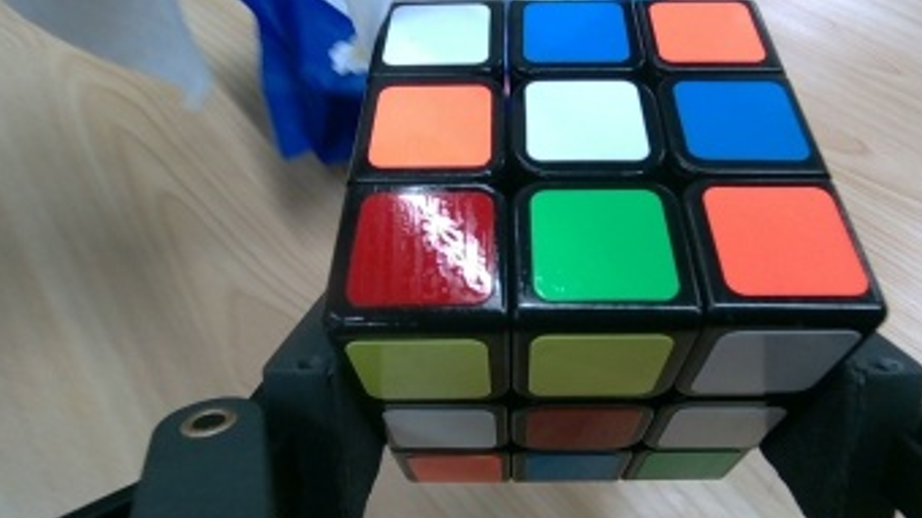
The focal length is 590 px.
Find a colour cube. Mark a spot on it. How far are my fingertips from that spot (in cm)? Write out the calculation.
Where the fingertips would meet: pixel (562, 305), depth ≈ 11.2 cm
Colour cube: pixel (603, 291), depth ≈ 6.5 cm
Ahead = object depth - fingertip depth = 6.5 - 11.2 = -4.7 cm
Right of the fingertips ≈ 0.1 cm
Down from the fingertips ≈ -0.4 cm
Straight-line distance = √(ahead² + right² + down²) = √((-4.7)² + 0.1² + (-0.4)²) = 4.7 cm
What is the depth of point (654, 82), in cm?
8.4
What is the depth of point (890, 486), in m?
0.070
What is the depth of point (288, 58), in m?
0.201
